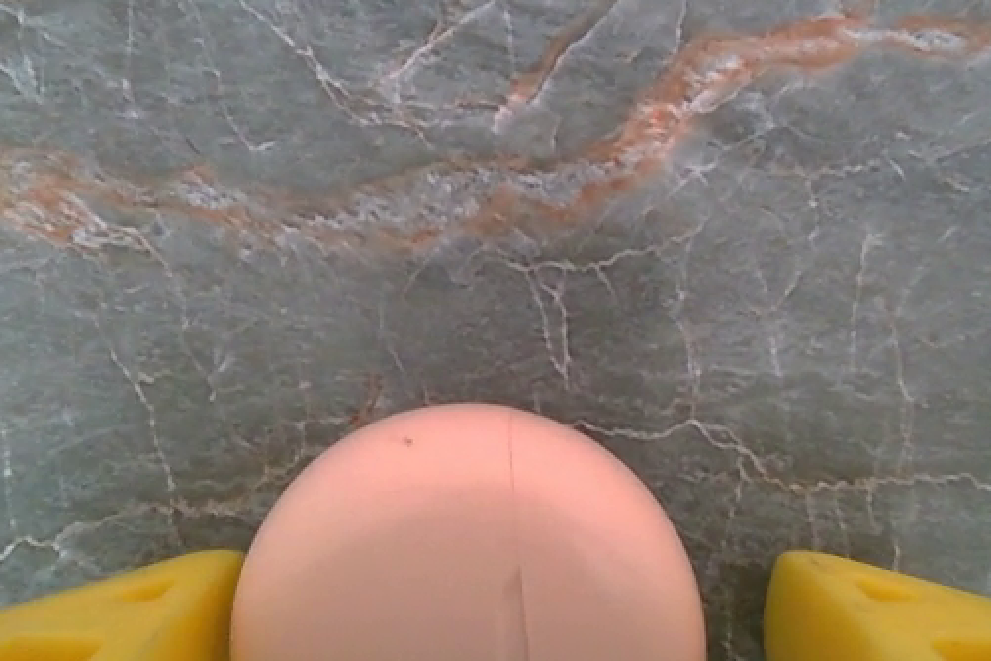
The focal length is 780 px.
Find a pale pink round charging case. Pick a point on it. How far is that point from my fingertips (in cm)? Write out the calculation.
Where the fingertips would meet: at (513, 585), depth ≈ 9.3 cm
Pale pink round charging case: at (469, 602), depth ≈ 7.3 cm
Forward = object depth − fingertip depth = 7.3 − 9.3 = -2.0 cm
Right of the fingertips ≈ -0.4 cm
Down from the fingertips ≈ -0.6 cm
Straight-line distance = √(forward² + right² + down²) = √((-2.0)² + (-0.4)² + (-0.6)²) = 2.1 cm
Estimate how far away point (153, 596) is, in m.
0.079
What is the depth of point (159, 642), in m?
0.070
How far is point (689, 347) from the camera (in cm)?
9.2
